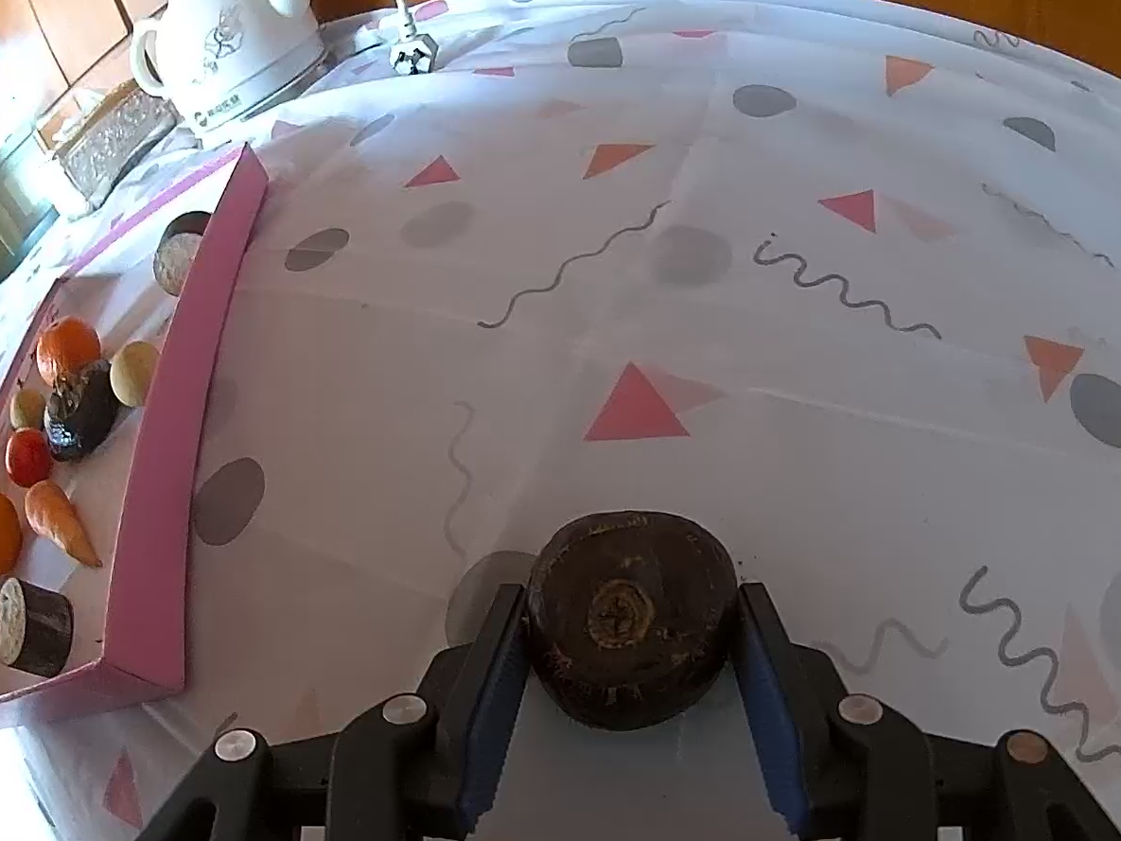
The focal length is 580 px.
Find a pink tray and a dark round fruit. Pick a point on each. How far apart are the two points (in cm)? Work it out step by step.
Pink tray: at (150, 631), depth ≈ 10.6 cm
Dark round fruit: at (629, 596), depth ≈ 10.4 cm
Offset across the image ≈ 12.5 cm
Depth offset = 10.6 - 10.4 = 0.2 cm
Distance = √(offset across the image² + depth offset²) = √(12.5² + 0.2²) = 12.5 cm
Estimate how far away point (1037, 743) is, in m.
0.062
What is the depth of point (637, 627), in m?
0.101
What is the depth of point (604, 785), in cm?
10.3
